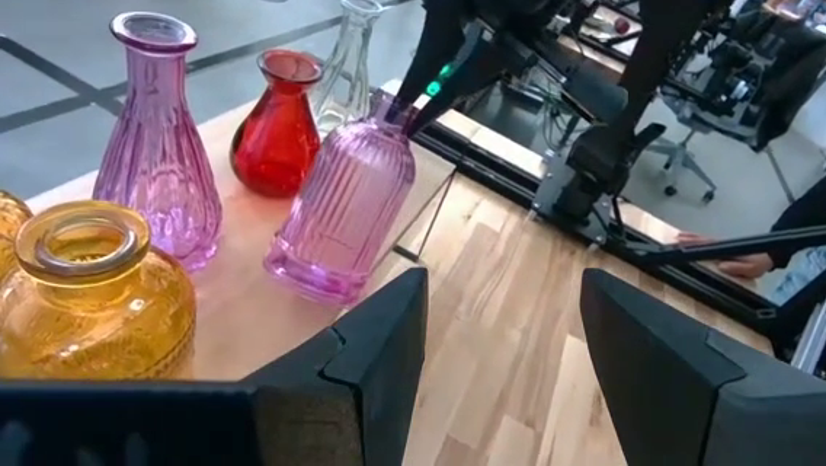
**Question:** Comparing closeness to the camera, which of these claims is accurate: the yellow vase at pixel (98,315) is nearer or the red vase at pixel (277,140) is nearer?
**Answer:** the yellow vase is nearer

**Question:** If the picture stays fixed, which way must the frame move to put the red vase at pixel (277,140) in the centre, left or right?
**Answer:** left

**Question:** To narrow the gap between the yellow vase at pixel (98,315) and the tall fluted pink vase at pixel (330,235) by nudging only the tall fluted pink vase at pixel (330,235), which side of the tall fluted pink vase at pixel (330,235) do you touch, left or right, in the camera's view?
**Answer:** right

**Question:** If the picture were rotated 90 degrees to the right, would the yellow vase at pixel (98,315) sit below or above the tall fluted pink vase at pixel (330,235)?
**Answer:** above

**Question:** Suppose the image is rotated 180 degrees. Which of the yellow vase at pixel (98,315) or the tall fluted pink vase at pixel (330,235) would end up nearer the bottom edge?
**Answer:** the tall fluted pink vase

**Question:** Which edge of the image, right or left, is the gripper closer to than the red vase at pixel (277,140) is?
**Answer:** right

